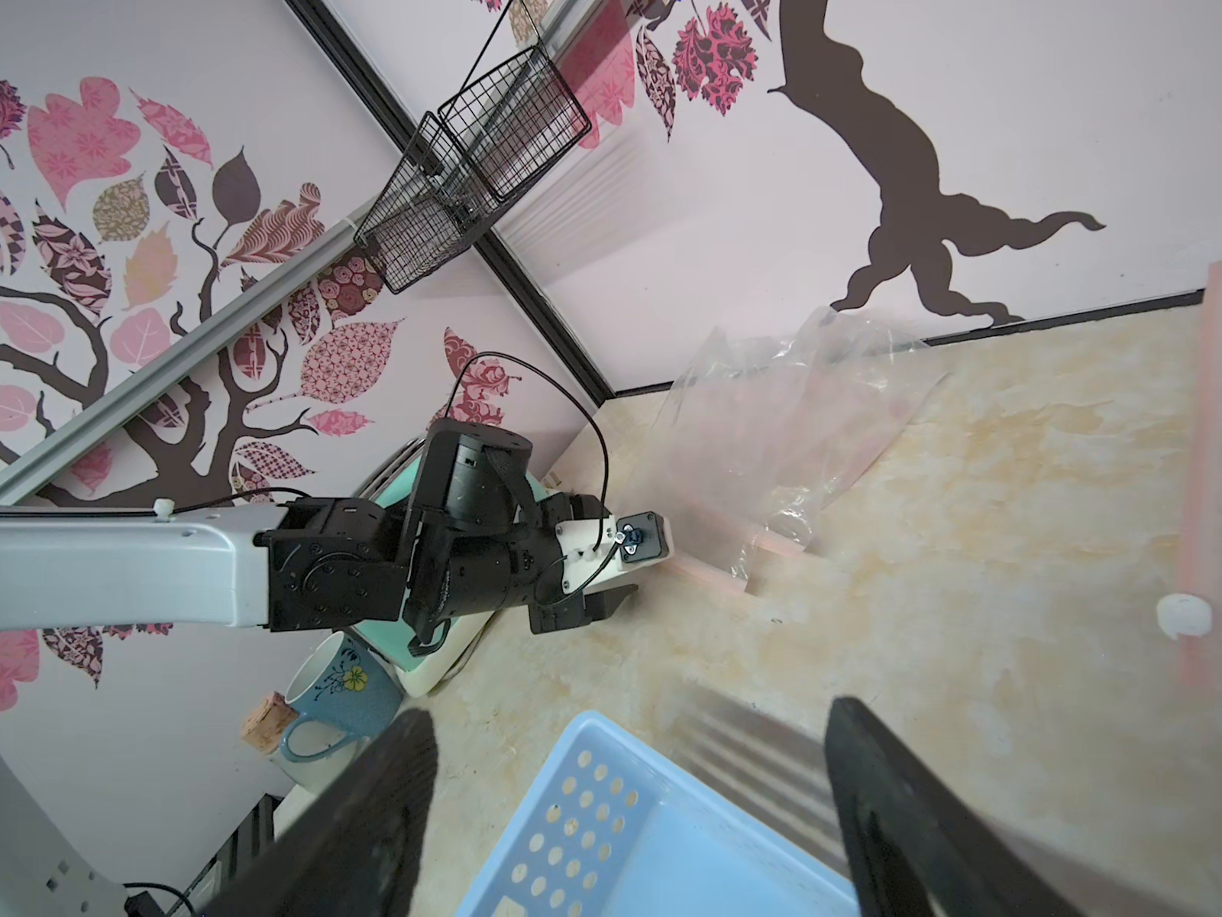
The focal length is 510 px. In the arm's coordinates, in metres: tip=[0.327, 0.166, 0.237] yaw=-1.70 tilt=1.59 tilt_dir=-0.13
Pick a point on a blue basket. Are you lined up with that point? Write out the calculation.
Blue basket: at (621, 838)
Spot straight below the gripper: below the picture
Gap right in the picture ~ -0.147 m
Gap up in the picture ~ 0.121 m
Picture right, in the arm's axes = (cos(yaw), sin(yaw)) = (cos(-1.70), sin(-1.70)) = (-0.129, -0.992)
Picture up, in the arm's axes = (-sin(yaw), cos(yaw)) = (0.992, -0.129)
Move = gap right * picture right + gap up * picture up = -0.147 * (-0.129, -0.992) + 0.121 * (0.992, -0.129) = (0.139, 0.130) m
Goal = tip + move = (0.327, 0.166) + (0.139, 0.130) = (0.466, 0.296) m
Distance to move = sqrt(0.139**2 + 0.130**2) = 0.190 m
Lined up (within 0.02 m)? 0.190 >= 0.02, so no
